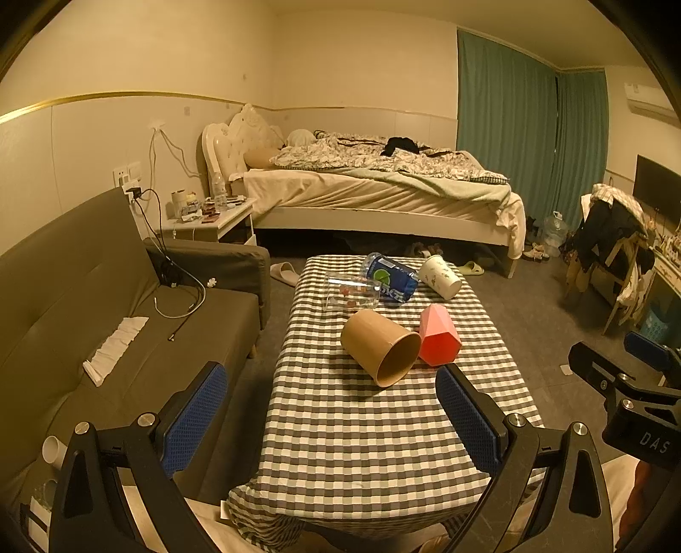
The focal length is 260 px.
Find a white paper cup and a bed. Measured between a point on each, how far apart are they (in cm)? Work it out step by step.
White paper cup: pixel (440, 275), depth: about 50.9 cm
Bed: pixel (383, 187), depth: about 142.6 cm
Gap in the image plane: about 57.5 cm
Depth gap = 142.6 - 50.9 = 91.7 cm
Straight-line distance = sqrt(gap in the image plane^2 + depth gap^2) = sqrt(57.5^2 + 91.7^2) = 108.2 cm
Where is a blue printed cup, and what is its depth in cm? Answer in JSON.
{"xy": [392, 277], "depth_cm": 49.8}
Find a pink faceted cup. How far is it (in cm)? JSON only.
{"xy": [439, 337], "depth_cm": 35.1}
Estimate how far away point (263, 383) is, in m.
0.924
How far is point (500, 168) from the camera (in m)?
2.488
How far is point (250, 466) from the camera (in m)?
0.647
